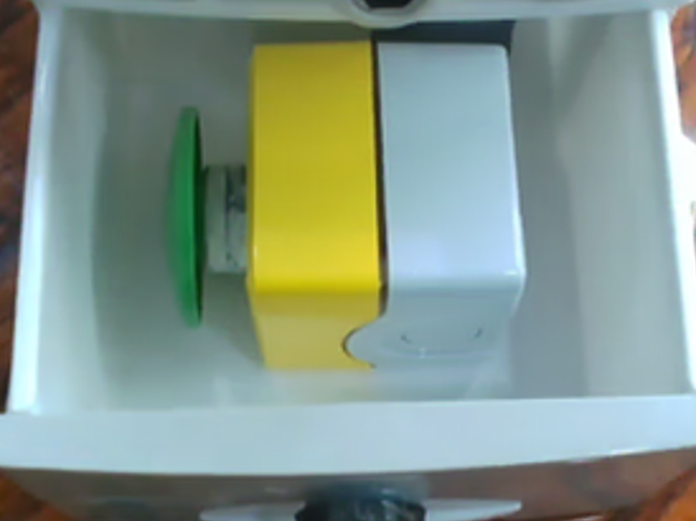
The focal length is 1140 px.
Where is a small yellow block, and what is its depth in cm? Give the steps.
Position in the image: (311, 174)
Edge pixels: (314, 44), (314, 367)
Apparent size = 367 - 44 = 323 px
True size ~ 8.3 cm
Depth = focal length * true size / apparent size = 1140 * 8.3 / 323 = 29.3 cm
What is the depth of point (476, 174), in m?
0.272
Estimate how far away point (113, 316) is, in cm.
30.0
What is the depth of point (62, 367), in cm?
24.8
